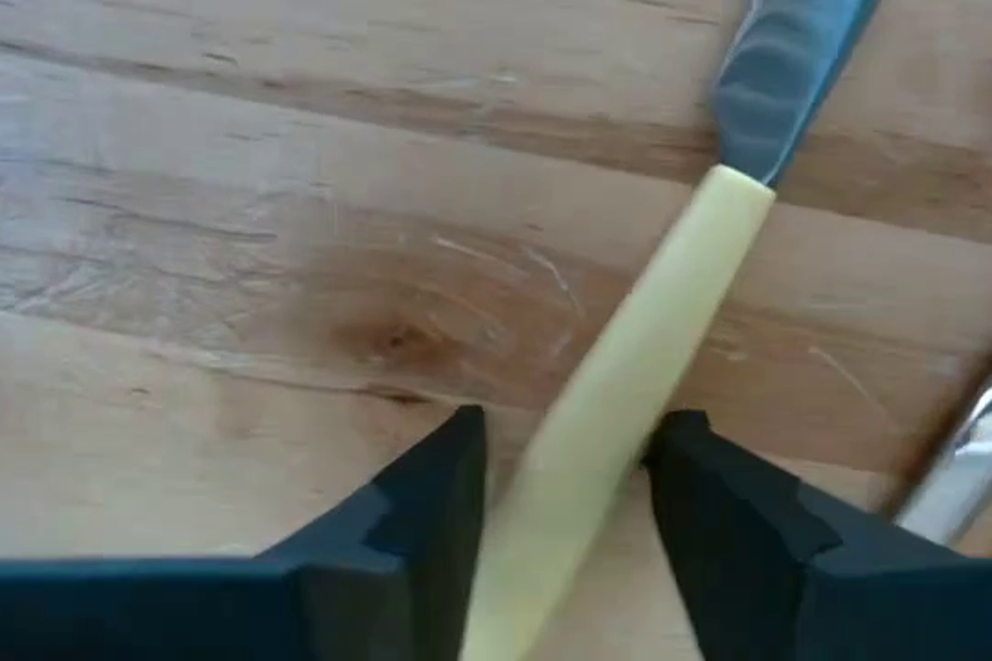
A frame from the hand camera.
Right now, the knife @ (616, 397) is 19 millimeters from the gripper tips.
